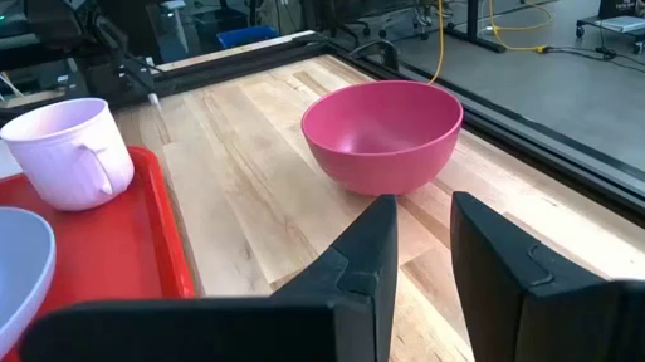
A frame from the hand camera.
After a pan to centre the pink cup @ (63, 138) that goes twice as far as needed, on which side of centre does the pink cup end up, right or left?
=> Right
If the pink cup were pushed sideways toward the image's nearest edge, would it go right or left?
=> Left
